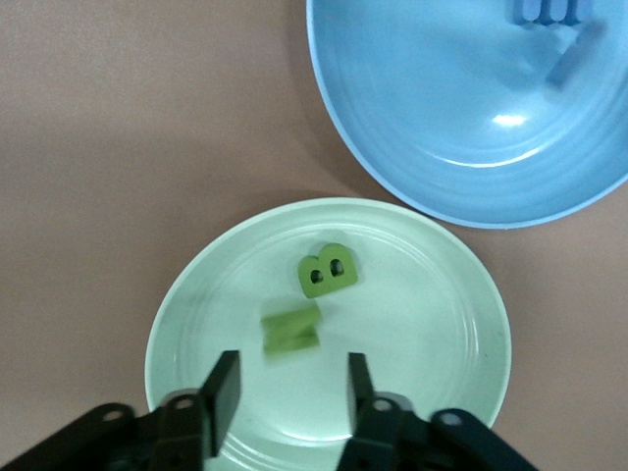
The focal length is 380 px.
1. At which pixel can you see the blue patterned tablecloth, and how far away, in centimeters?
The camera can't see the blue patterned tablecloth from here.
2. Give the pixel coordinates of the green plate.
column 432, row 325
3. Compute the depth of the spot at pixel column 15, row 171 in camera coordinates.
about 18.8 cm
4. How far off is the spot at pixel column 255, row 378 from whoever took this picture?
about 22.0 cm
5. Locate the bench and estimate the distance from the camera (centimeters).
I'd need a view that shows the bench, and this one doesn't.
